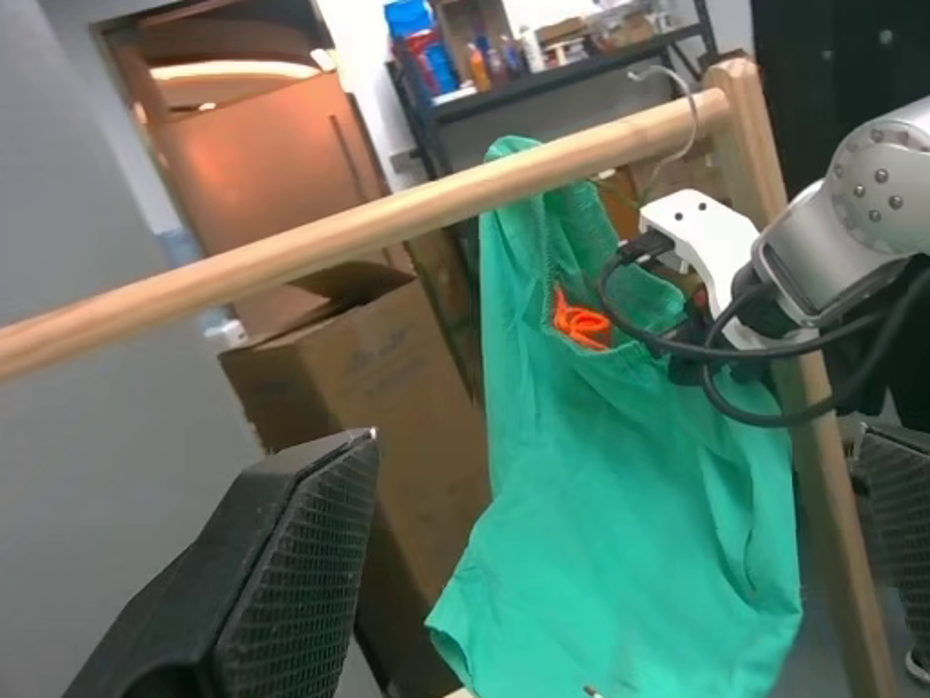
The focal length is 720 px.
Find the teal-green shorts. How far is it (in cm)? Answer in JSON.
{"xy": [617, 620], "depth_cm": 45.2}
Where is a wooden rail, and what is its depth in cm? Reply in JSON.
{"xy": [343, 240], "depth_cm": 38.8}
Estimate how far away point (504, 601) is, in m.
0.464
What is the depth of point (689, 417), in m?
0.453
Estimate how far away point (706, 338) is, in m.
0.383
